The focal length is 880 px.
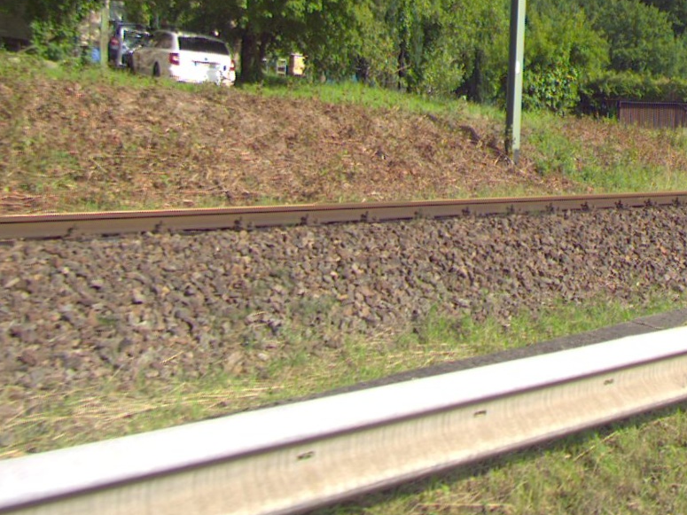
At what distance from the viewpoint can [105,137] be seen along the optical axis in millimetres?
12530

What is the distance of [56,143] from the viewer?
40.0 feet

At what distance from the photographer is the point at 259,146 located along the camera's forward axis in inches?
536

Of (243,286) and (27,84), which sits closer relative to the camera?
(243,286)

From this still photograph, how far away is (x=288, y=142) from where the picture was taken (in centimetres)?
1412

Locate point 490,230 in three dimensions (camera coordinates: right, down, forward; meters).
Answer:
(1.29, -0.22, 7.63)

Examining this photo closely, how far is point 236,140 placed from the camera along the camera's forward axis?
44.6 ft

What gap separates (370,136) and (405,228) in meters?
8.00

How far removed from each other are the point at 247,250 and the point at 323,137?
8671mm

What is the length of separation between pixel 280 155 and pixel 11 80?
3.75 meters

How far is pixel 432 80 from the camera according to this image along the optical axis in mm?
32433

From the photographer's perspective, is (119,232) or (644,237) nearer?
(119,232)

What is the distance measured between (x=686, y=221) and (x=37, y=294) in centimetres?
671

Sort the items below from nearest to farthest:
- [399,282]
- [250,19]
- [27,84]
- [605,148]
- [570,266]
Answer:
[399,282] < [570,266] < [27,84] < [605,148] < [250,19]

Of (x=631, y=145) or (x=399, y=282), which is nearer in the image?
(x=399, y=282)

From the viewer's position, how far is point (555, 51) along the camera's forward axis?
2424cm

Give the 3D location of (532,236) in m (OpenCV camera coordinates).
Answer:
(1.69, -0.17, 7.76)

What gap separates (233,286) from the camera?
5.90 m

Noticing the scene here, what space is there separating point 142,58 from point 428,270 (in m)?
18.0

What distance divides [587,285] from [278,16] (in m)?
16.7

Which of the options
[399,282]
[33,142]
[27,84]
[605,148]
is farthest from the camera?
[605,148]

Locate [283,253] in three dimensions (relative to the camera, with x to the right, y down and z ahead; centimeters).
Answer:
(-41, -4, 639)

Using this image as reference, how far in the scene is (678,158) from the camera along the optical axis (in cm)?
1957
